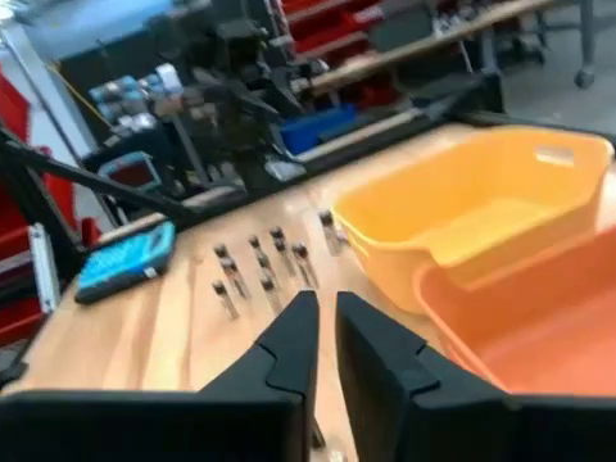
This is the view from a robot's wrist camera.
**Let me know the depth of the point at (524, 85). Give it in m.**
3.611 m.

**Range to the point at (376, 256) in m?**
0.313 m.

**Estimate depth: the point at (508, 173). Give it in m.**
0.423 m.

**Which is farther from the spot the photo was taken from, the point at (615, 367) or the point at (585, 71)?**
The point at (585, 71).

**Say which is nearer to the lens: the point at (345, 40) or the point at (480, 248).**
The point at (480, 248).

**Roughly how far is the point at (508, 173) from the point at (585, 71) in the actual scene in m?**
3.521 m.

**Using depth, how far is the point at (524, 85) from the point at (615, 367) in m?**
3.978 m.

